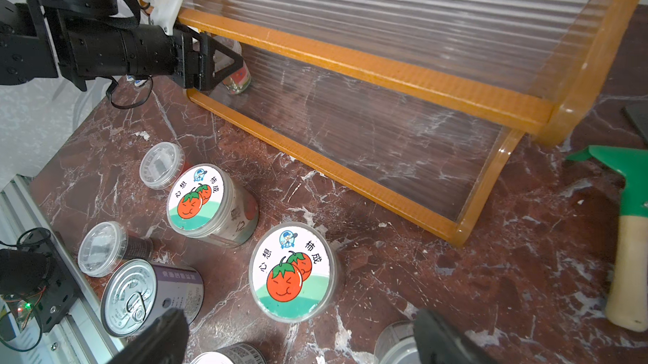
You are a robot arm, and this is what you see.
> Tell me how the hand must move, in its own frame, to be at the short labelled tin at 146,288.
left: 170 mm, down: 130 mm, forward: 124 mm
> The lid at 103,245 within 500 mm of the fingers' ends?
yes
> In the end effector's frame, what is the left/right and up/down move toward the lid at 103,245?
left: 276 mm, down: 137 mm
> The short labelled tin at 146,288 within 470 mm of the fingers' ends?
yes
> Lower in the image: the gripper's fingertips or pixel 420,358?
pixel 420,358
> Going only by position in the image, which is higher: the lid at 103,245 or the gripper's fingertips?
the lid at 103,245
